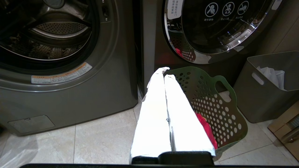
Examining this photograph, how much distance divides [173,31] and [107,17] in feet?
0.827

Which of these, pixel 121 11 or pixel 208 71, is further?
pixel 208 71

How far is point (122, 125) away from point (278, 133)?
833 millimetres

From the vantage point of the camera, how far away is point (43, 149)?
75.1 cm

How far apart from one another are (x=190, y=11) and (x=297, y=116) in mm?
695

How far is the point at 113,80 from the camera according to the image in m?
0.721

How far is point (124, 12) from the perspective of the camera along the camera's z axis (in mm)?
537

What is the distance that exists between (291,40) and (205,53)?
0.515 m

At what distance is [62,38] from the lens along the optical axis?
0.983 meters

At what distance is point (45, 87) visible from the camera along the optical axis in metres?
0.634

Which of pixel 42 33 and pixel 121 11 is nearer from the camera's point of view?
pixel 121 11

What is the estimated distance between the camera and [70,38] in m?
0.991

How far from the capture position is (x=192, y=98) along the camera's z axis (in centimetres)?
84.4

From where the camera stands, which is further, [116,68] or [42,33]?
[42,33]

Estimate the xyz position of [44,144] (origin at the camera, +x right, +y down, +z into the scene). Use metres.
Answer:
(-0.533, 0.301, 0.768)

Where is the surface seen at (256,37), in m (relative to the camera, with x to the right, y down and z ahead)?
(0.540, -0.238, 0.757)

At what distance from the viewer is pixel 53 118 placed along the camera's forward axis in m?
0.751

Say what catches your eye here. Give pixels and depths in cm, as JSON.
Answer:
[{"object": "basket", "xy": [210, 98], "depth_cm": 70.3}]
